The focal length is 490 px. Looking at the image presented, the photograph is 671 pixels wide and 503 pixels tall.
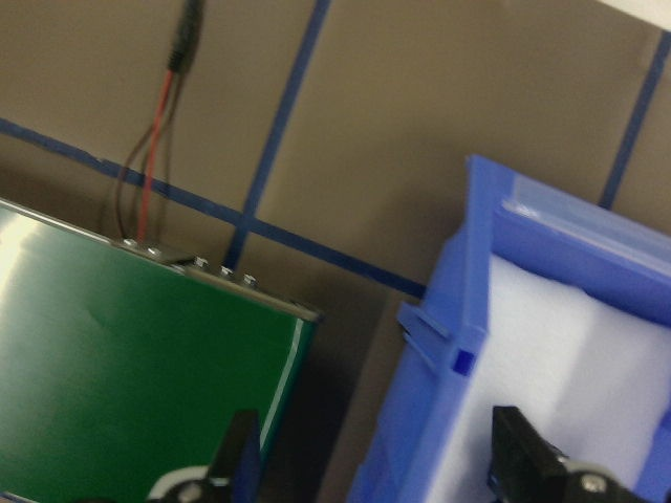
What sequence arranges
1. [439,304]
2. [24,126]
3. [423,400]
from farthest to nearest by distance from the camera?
[24,126]
[439,304]
[423,400]

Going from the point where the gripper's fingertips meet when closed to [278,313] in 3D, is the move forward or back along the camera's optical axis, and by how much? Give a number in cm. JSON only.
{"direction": "forward", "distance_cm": 11.6}

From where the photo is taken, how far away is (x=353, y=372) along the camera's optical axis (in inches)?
13.76

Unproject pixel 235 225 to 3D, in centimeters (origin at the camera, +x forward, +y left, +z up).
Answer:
(34.3, 7.2, 1.8)

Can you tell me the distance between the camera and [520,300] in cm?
32.4

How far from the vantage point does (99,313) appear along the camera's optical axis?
27.4 centimetres

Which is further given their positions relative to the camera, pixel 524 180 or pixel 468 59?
pixel 468 59

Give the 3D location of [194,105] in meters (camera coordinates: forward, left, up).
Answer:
(0.339, 0.100, 0.102)

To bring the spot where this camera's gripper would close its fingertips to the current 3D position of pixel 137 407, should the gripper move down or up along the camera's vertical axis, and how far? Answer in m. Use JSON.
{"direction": "down", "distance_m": 0.030}

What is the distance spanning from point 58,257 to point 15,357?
2.43 inches

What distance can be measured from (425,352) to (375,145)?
0.518 feet

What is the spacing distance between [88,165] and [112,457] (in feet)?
0.633

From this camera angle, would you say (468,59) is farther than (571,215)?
Yes

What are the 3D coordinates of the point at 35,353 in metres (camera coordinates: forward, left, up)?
(0.272, 0.170, -0.057)

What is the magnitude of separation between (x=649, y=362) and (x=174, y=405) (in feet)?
1.009

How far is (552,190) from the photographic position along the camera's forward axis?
0.301 m

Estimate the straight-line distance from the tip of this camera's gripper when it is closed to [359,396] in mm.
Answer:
196

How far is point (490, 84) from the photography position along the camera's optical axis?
13.65 inches

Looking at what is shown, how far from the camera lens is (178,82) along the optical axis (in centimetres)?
33.8

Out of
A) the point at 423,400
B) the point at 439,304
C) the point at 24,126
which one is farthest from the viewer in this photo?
the point at 24,126

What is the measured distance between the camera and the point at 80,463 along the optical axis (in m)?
0.273

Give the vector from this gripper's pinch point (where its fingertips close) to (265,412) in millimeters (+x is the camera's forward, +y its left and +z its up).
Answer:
(120, 53, -35)

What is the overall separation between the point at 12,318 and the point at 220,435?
13.4 cm

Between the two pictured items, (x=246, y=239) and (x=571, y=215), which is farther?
(x=246, y=239)

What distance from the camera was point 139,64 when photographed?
1.106 feet

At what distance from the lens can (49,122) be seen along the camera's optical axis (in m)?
0.336

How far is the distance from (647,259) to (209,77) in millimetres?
304
